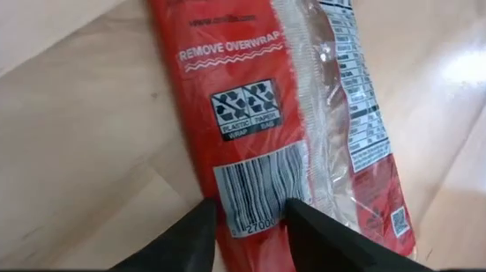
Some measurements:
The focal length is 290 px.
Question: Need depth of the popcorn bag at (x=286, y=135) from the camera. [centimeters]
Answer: About 10.3 cm.

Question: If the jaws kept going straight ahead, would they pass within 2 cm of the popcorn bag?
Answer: Nope.

